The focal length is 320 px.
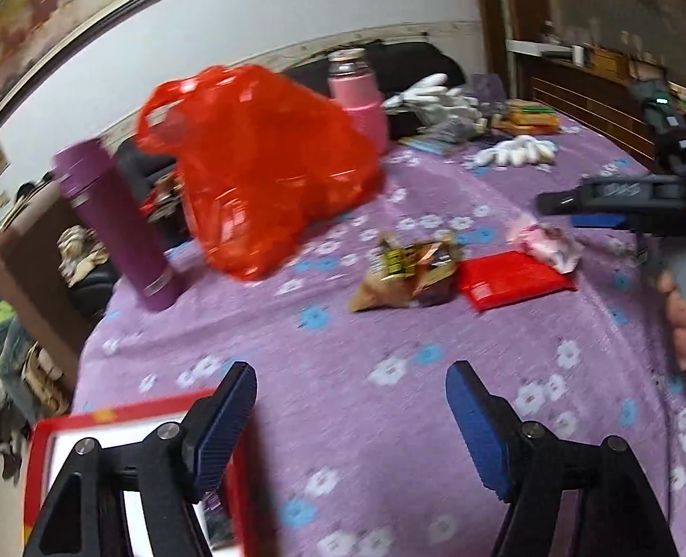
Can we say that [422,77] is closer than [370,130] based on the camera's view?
No

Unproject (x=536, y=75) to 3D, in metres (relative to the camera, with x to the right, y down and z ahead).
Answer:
(0.853, -0.911, 1.011)

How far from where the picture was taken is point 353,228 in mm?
367

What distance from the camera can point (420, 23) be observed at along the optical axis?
1.331 m

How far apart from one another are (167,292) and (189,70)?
1.569 metres

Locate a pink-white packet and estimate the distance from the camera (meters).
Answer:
(548,245), 0.237 meters

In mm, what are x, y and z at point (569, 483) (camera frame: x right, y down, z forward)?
(60, 55, 56)

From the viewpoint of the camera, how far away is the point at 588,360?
0.610 feet

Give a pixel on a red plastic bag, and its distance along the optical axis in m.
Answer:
(263, 170), 0.314 m

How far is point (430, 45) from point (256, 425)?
5.822ft

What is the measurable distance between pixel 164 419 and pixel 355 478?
16.3 cm

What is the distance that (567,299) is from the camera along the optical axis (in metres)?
0.231

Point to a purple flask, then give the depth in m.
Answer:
(118, 227), 0.273 m

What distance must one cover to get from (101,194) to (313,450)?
0.995ft

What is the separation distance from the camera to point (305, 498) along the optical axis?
170 millimetres

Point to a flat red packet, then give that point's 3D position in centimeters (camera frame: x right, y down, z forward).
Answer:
(514, 279), at (14.6, 0.1, 24.4)

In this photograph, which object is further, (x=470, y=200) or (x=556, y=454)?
(x=470, y=200)

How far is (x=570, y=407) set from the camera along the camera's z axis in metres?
0.167

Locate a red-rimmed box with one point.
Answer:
(82, 434)

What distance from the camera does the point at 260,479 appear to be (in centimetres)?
18.4

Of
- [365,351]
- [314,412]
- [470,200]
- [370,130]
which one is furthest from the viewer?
[370,130]

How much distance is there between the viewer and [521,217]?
27.6cm

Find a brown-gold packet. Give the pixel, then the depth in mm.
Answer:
(411,271), 260 mm
